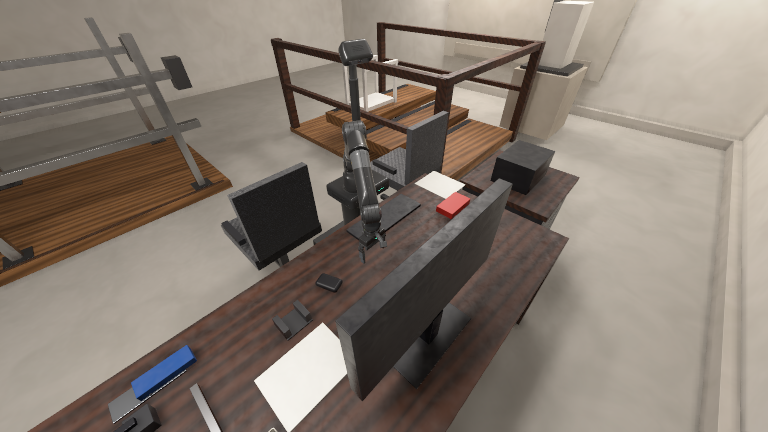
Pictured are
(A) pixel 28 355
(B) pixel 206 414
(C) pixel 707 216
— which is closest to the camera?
(B) pixel 206 414

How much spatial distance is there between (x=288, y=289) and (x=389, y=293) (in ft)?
2.673

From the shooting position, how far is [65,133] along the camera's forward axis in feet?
14.414

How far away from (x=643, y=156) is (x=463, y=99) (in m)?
2.883

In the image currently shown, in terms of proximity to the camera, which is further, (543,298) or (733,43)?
(733,43)

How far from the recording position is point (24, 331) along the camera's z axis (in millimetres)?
1959

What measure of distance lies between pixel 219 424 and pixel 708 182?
4908 mm

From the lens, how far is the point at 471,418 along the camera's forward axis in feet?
5.103

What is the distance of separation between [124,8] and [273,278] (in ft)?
19.612

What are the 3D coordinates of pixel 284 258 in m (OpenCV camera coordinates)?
(-0.747, 0.319, 2.148)

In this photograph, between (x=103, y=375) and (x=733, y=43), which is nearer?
(x=103, y=375)

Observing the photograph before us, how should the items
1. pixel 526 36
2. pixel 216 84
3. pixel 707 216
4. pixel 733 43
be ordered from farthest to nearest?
pixel 216 84 → pixel 526 36 → pixel 733 43 → pixel 707 216

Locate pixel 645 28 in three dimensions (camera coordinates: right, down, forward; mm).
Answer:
(3475, -2492, 3801)

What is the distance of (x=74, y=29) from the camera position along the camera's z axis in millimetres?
4256

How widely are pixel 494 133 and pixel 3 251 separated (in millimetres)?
4944

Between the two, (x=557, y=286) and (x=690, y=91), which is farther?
(x=690, y=91)

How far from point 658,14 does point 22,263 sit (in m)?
7.205

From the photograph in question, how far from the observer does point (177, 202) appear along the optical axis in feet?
9.528

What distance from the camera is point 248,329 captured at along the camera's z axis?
45.39 inches

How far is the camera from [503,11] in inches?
185.47

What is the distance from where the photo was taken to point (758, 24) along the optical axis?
320.2cm

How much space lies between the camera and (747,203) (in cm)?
262.1

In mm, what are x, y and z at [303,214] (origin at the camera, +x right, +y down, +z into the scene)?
(-500, -9, 1776)
